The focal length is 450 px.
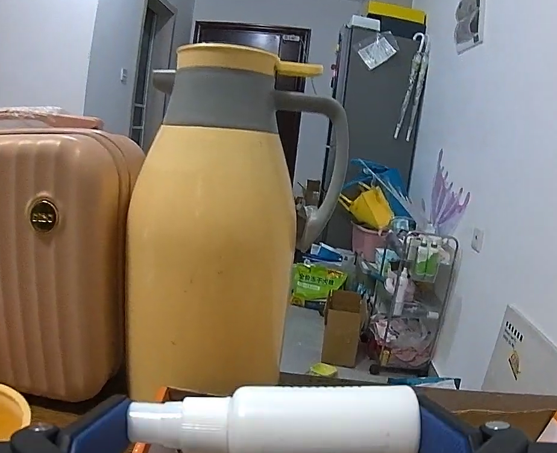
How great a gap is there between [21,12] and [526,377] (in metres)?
3.166

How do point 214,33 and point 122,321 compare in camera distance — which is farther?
point 214,33

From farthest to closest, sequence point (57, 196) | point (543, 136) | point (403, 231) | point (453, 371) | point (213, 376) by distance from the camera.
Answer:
point (403, 231), point (453, 371), point (543, 136), point (213, 376), point (57, 196)

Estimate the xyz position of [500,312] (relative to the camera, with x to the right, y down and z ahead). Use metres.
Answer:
(0.776, 0.277, 1.420)

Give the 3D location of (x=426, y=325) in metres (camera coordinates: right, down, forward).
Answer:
(0.688, 0.443, 1.973)

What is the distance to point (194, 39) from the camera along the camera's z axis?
446.8 cm

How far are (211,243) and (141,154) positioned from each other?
0.490 feet

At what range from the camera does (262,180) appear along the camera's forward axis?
33.6 centimetres

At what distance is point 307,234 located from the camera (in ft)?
1.201

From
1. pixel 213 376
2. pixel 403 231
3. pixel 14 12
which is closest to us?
pixel 213 376

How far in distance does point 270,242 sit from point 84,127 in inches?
8.17

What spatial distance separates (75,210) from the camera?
31.1 centimetres

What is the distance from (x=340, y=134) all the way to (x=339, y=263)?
2469 mm

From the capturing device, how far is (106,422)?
4.50 inches

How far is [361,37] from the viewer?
2.743 m

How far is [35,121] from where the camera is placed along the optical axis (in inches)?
14.65

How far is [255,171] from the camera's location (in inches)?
13.10

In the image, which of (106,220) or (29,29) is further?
(29,29)

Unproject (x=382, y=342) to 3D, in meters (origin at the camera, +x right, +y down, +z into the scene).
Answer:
(0.488, 0.534, 2.015)

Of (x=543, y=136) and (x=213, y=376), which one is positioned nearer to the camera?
(x=213, y=376)

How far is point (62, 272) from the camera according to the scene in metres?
0.319

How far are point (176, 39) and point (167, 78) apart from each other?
13.642 ft

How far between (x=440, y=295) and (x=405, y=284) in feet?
0.572
